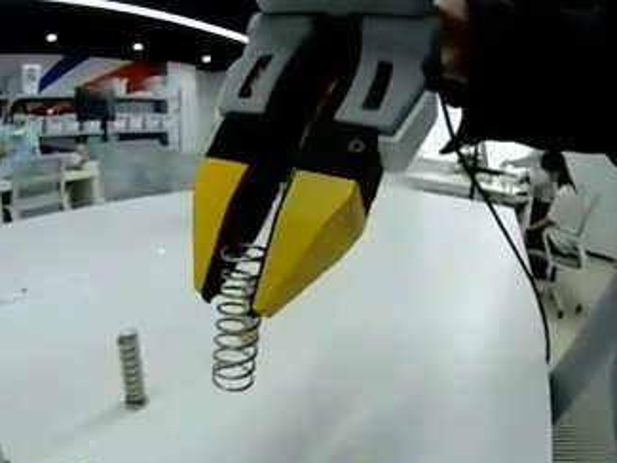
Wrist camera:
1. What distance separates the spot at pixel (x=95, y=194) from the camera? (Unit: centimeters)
306.6 cm
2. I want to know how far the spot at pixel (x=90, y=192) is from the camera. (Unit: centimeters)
310.9 cm
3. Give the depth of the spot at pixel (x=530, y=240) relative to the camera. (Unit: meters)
3.124 m
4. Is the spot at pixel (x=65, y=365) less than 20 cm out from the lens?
no
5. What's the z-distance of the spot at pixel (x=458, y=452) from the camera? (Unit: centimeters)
22.0 cm
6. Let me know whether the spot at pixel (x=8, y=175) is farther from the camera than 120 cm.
yes
